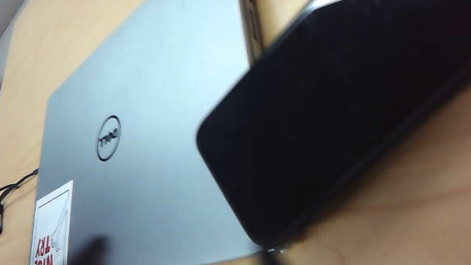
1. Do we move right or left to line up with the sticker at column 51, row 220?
left
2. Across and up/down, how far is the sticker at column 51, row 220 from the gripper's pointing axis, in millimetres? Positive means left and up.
[159, -202]
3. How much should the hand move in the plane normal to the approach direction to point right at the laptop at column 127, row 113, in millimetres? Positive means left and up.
[70, -81]
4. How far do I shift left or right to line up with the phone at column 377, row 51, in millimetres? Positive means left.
-77
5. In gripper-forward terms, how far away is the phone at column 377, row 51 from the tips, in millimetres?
91
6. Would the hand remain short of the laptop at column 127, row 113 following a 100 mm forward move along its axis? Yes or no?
Yes
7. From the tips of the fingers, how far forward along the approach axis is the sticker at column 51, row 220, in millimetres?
184
